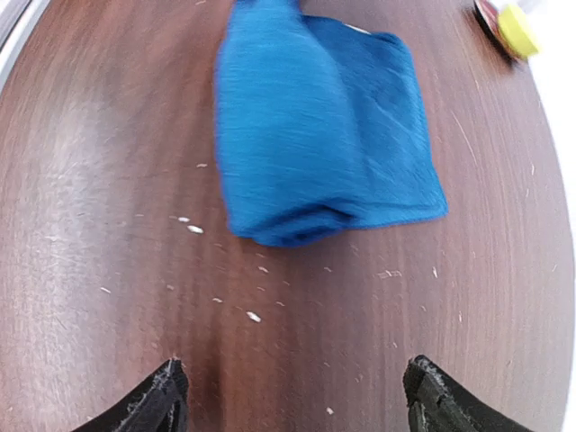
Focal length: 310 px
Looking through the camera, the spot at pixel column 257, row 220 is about 11.6 centimeters away.
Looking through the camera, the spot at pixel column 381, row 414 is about 15.7 centimeters away.
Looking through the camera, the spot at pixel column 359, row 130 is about 18.0 centimeters away.
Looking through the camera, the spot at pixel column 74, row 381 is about 10.1 centimeters away.
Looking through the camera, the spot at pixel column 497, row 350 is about 21.4 centimeters away.
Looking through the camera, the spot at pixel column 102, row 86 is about 13.3 centimeters away.
